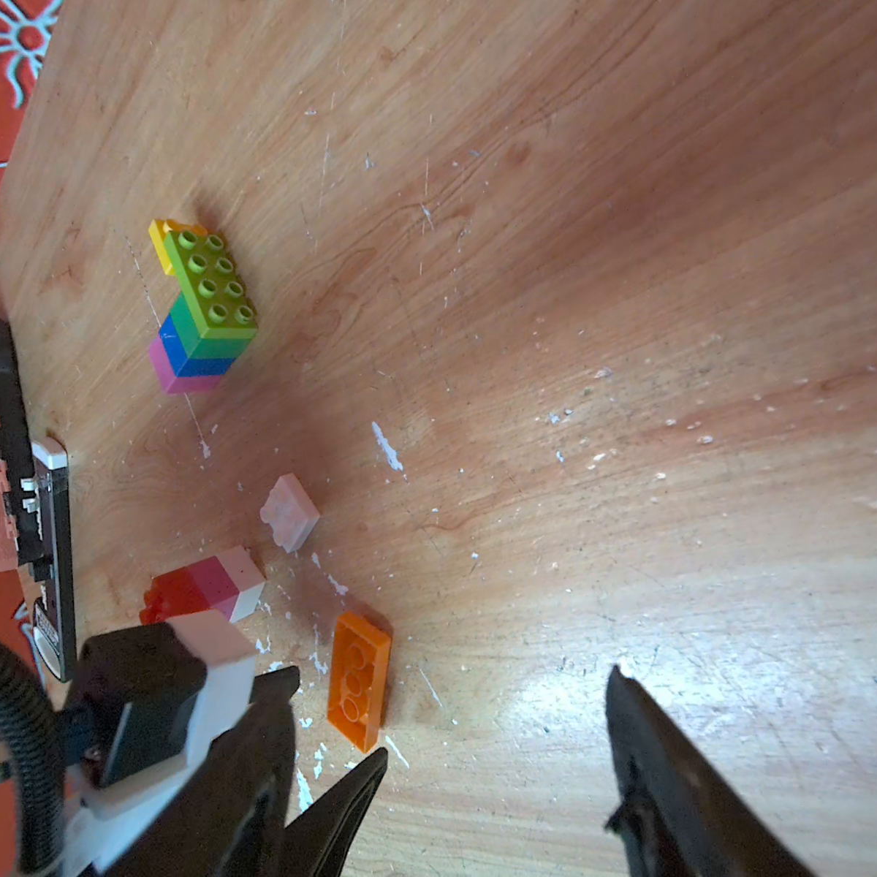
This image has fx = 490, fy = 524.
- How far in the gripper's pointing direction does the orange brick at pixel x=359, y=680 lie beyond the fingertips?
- 116 millimetres.
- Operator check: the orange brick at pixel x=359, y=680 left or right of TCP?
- Left.
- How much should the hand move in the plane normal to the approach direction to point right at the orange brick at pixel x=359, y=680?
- 50 millimetres to the left, 143 millimetres down.
